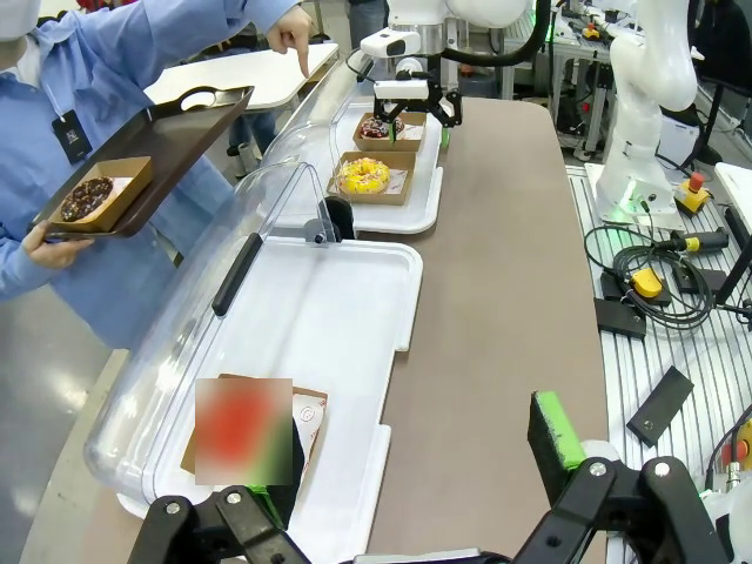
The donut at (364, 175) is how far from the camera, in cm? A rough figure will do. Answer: 73 cm
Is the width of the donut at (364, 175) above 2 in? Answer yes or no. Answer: Yes
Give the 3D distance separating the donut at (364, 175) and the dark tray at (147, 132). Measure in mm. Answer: 377 mm
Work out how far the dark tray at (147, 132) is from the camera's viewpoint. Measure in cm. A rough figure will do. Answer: 57 cm
